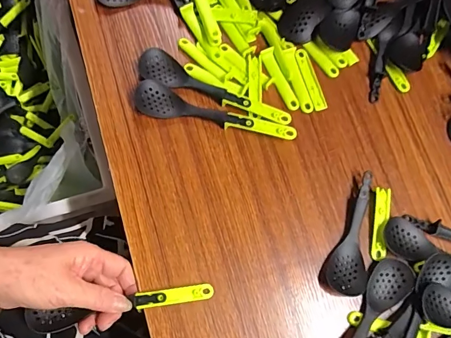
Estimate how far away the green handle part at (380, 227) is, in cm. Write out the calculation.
Opposite edges: (384, 188), (377, 261)
Real size ≈ 7.6 cm
Apparent size = √((384 − 377)² + (261 − 188)²) = 73 px
Focal length ≈ 390 px
Depth = focal length × real size ÷ apparent size = 390 × 7.6 ÷ 73 = 40.6 cm
